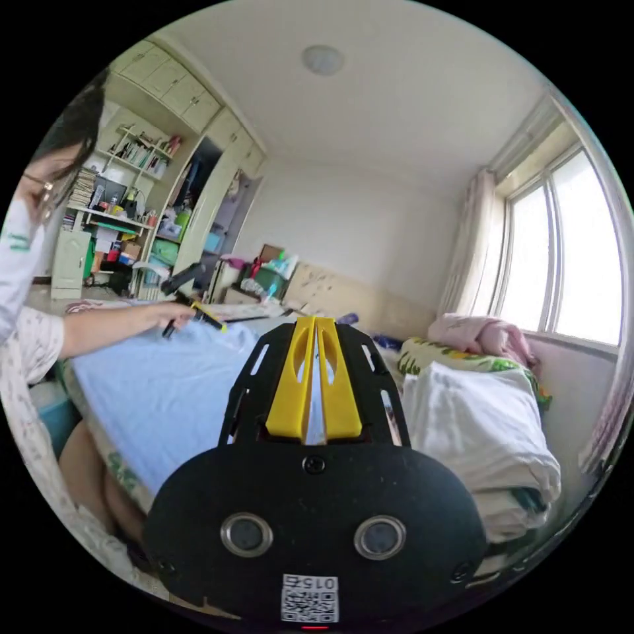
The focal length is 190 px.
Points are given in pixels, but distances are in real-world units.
Straight-line distance, the spot at pixel [222, 201] to the spot at pixel [314, 256]: 2.15 m.
From the lens, the spot at pixel [376, 225] is about 2.83 m away.
The range from the camera to the spot at pixel [222, 201] is 2.90 m.
